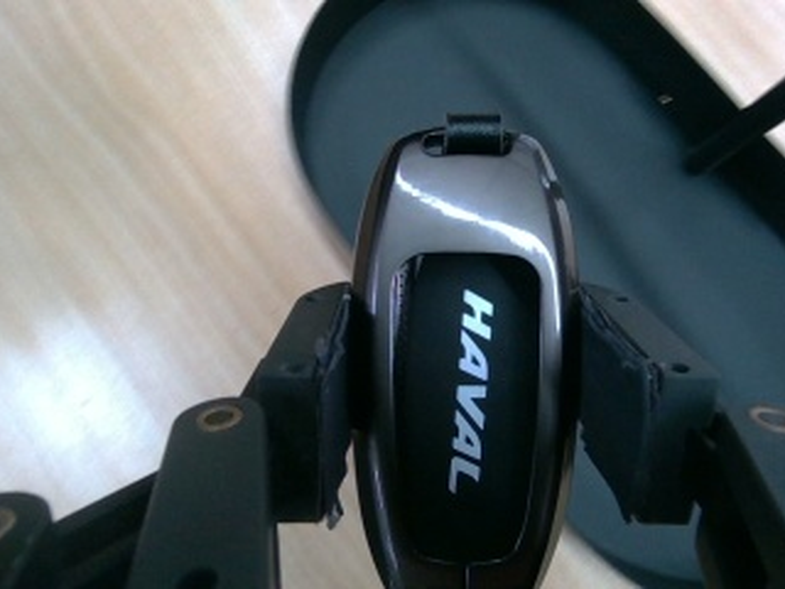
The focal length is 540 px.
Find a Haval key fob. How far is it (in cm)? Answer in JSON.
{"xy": [464, 281], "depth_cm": 8.3}
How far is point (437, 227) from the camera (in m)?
0.080
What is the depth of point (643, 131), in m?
0.235
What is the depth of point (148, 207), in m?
0.237
